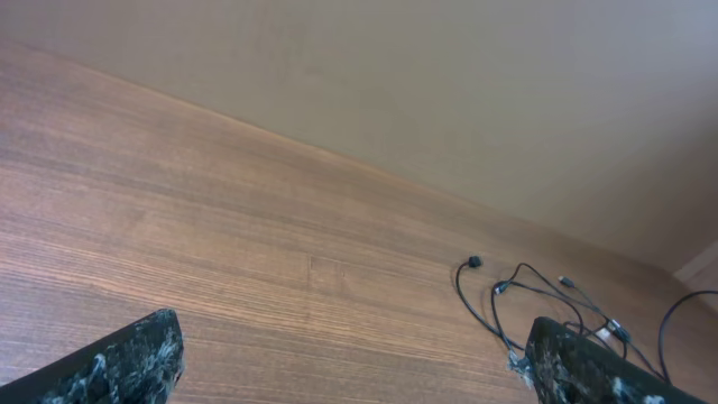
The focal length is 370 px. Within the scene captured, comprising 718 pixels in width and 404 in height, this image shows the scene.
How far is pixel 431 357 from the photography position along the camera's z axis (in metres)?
0.34

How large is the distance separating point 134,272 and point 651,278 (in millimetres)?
971

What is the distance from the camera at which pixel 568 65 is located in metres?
0.58

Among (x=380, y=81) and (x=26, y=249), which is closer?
(x=26, y=249)

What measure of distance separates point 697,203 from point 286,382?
0.95 metres

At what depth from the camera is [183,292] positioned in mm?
284

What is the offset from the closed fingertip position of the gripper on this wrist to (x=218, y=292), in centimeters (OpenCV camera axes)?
(-11.5, 4.0, 20.3)

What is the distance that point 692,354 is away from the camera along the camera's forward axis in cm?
57.4

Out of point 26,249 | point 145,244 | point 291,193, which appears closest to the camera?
point 26,249

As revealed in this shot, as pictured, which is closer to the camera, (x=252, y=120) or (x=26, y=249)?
(x=26, y=249)

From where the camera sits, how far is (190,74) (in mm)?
540

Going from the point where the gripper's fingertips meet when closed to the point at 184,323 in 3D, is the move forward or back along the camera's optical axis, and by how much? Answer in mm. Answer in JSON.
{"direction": "forward", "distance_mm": 168}

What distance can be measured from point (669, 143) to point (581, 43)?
301 mm

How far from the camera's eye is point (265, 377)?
25.5 cm

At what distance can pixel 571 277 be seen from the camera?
62.0 centimetres

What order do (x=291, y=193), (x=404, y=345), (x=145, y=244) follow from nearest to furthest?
(x=145, y=244)
(x=404, y=345)
(x=291, y=193)

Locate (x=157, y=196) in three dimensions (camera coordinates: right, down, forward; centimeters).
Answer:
(-20.0, -0.6, 35.9)

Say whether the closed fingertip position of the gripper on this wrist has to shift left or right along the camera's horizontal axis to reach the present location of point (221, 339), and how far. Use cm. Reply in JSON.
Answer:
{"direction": "left", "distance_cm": 10.0}

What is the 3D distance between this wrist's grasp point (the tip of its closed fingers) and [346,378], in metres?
0.21

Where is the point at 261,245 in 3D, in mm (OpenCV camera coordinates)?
(-97, 42, 366)

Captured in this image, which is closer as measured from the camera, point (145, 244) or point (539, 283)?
point (145, 244)

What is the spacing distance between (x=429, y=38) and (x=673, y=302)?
0.73m

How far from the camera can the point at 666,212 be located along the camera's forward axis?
78.4 centimetres

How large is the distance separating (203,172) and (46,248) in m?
0.18

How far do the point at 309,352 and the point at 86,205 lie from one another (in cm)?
23.0

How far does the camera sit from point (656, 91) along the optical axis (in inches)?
24.45

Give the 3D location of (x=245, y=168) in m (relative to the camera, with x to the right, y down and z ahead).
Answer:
(-0.147, -0.044, 0.470)
